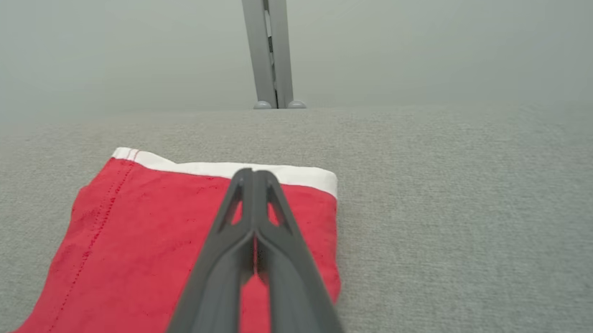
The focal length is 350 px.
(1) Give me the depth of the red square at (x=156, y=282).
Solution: I'd say 182 millimetres.
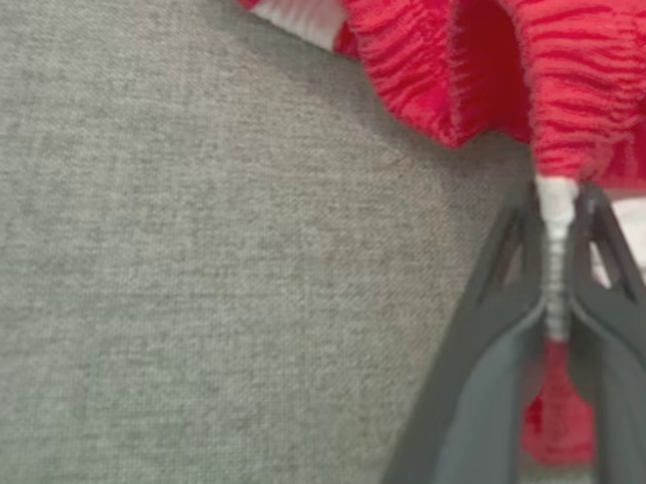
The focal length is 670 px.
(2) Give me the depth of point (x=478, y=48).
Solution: I'd say 120 millimetres.
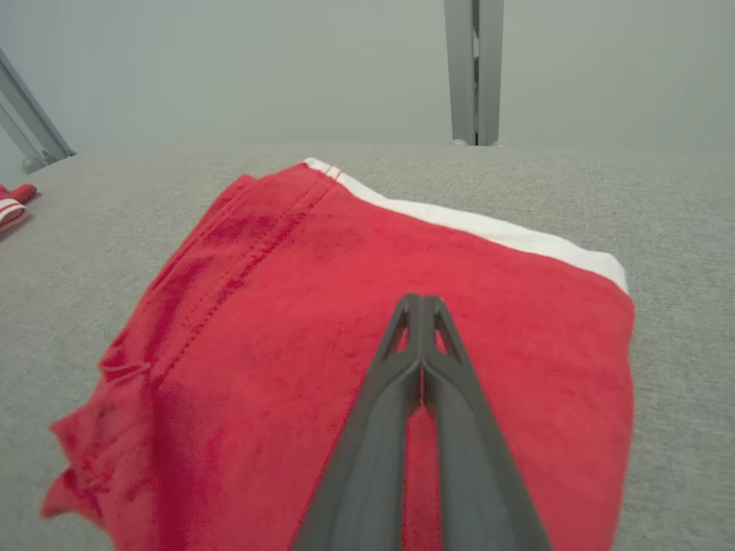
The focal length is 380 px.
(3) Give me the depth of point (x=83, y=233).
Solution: I'd say 313 millimetres.
